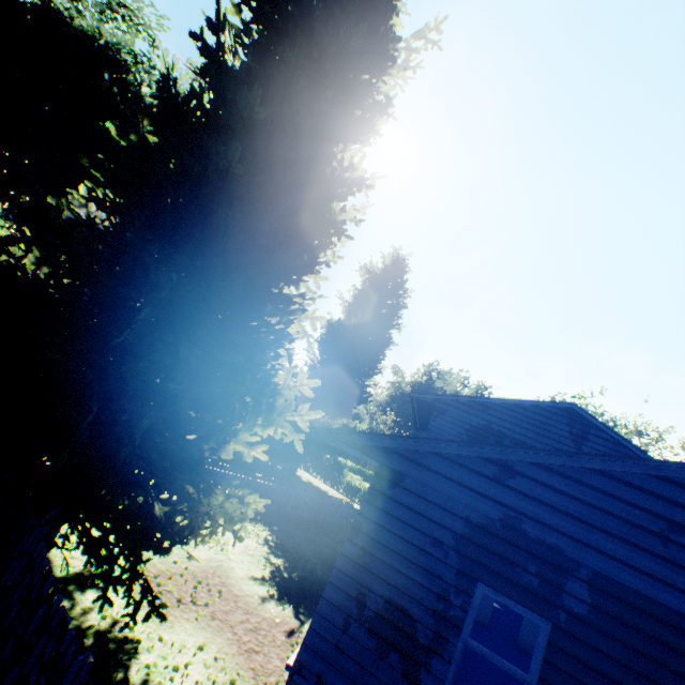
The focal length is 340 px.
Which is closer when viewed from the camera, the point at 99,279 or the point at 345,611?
the point at 99,279

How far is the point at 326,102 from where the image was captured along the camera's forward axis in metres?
5.98

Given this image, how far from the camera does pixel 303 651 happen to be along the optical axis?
5418 millimetres

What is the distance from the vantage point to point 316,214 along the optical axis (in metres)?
7.17

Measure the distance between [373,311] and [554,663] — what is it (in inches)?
1251

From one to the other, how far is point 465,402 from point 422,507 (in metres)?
11.0

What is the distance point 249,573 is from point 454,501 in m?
7.47

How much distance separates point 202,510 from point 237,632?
3325 mm

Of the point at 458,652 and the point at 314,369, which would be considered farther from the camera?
the point at 314,369

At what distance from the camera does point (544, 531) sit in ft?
17.5

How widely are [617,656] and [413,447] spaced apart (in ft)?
12.2

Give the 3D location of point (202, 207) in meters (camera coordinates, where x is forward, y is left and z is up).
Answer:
(6.15, 2.51, 2.43)

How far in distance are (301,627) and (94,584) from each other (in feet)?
19.1

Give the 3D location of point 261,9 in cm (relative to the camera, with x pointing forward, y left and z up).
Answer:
(666, 157, 649)

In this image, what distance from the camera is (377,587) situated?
553 cm

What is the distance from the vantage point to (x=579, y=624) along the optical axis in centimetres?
483

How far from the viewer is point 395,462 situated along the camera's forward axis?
6.18 meters

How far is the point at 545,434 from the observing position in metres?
14.7

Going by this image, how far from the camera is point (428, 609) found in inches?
207

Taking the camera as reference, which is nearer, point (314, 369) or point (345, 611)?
point (345, 611)

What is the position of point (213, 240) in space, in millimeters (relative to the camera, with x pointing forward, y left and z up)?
(6016, 2265, 1795)

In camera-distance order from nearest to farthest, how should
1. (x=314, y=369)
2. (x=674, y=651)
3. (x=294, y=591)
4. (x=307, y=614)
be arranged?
(x=674, y=651)
(x=307, y=614)
(x=294, y=591)
(x=314, y=369)

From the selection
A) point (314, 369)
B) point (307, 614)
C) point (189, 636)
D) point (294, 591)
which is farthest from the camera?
point (314, 369)
